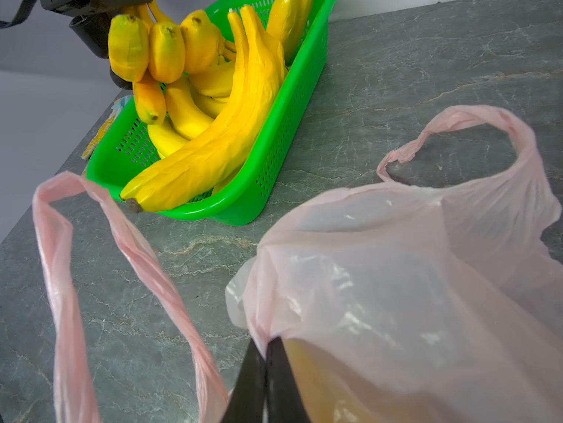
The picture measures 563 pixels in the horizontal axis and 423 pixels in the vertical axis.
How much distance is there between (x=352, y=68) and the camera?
1.214 feet

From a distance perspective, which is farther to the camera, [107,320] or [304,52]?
[107,320]

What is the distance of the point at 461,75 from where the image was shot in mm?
303

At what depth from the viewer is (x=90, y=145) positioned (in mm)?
538

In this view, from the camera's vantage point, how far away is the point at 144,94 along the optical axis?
11.02 inches

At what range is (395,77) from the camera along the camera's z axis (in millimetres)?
334

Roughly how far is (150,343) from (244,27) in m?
0.329

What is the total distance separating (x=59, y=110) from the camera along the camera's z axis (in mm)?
562

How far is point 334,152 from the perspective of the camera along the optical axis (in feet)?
1.019

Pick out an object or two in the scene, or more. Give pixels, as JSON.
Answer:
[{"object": "pink plastic bag", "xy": [405, 280]}]

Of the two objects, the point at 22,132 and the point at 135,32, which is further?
the point at 22,132

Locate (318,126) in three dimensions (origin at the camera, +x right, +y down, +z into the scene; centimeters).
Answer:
(4.8, -10.7, 33.9)

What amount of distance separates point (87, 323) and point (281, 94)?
36.6cm

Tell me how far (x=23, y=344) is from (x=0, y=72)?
51.9 cm

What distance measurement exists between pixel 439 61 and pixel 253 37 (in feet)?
0.786

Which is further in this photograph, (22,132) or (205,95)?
(22,132)

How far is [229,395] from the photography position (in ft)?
0.215

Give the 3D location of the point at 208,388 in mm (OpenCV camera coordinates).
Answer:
(-54, 121, 180)
